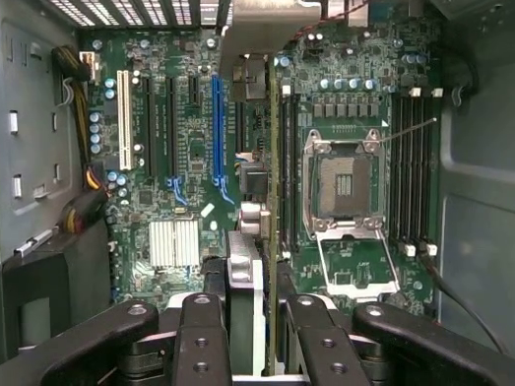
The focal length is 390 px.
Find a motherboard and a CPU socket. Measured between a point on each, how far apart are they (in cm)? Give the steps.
Motherboard: at (182, 150), depth ≈ 35.1 cm
CPU socket: at (343, 198), depth ≈ 35.8 cm
Difference in the image plane ≈ 15.4 cm
Depth difference = 35.8 - 35.1 = 0.7 cm
Distance = √(difference in the image plane² + depth difference²) = √(15.4² + 0.7²) = 15.4 cm
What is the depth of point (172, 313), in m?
0.108
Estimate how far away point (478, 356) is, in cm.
8.1
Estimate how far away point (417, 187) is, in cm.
36.0
